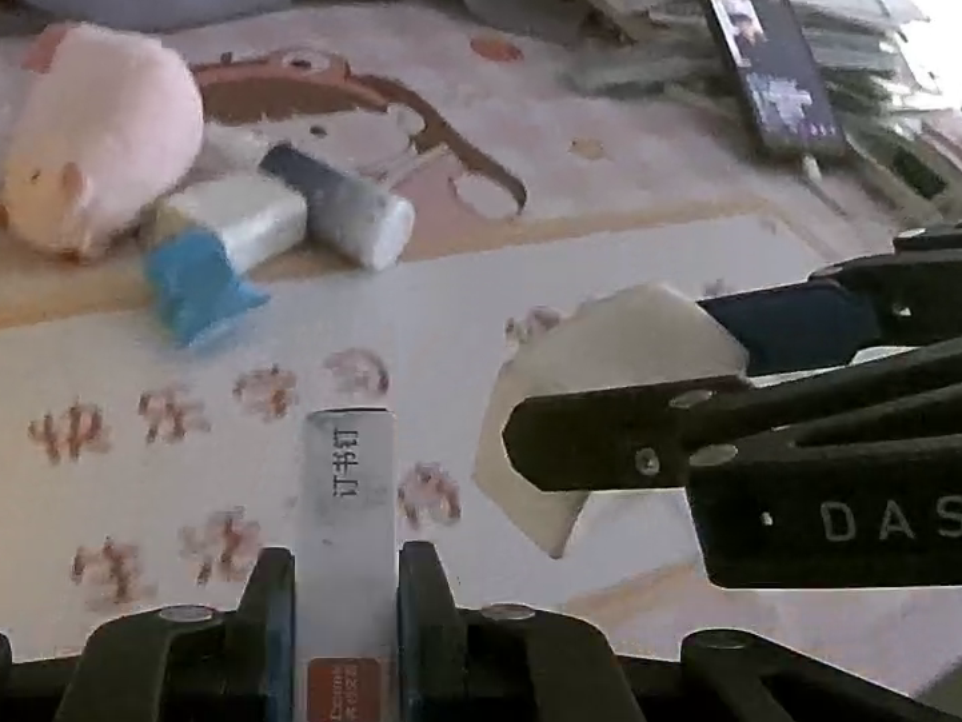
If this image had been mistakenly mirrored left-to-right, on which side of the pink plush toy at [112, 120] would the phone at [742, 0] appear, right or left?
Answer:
Left.
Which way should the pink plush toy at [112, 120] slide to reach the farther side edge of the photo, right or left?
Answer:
Right.
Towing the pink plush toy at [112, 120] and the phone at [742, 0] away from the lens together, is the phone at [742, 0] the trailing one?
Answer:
No.
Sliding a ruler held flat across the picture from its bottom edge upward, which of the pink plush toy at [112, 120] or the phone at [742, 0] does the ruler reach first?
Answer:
The pink plush toy.
